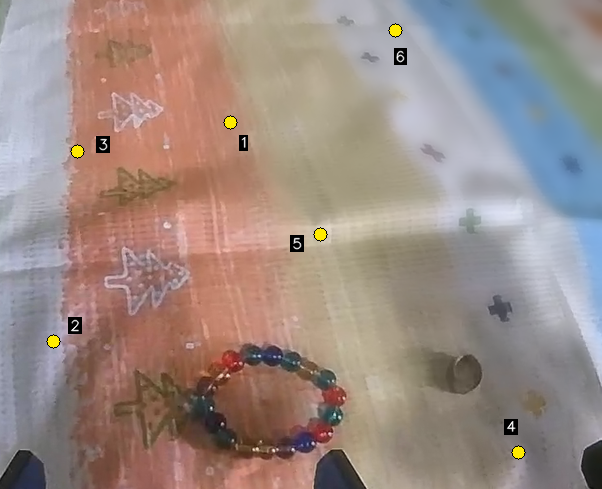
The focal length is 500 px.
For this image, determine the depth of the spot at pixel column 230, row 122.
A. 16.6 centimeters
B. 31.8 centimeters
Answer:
B
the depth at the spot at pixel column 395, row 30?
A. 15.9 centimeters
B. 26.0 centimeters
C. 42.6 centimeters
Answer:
C
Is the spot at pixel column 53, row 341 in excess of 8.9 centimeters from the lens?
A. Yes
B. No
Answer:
A
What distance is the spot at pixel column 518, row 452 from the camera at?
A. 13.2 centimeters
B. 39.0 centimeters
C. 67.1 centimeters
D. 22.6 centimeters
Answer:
D
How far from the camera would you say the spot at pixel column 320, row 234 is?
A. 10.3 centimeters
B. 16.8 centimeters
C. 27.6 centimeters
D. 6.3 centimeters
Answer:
C
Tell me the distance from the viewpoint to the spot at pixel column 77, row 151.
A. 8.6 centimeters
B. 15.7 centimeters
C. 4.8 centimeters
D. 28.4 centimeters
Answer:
D
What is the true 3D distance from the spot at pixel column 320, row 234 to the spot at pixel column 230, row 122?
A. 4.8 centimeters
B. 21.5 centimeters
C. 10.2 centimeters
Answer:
C
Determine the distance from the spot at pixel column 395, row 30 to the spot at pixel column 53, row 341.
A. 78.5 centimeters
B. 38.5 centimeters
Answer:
B
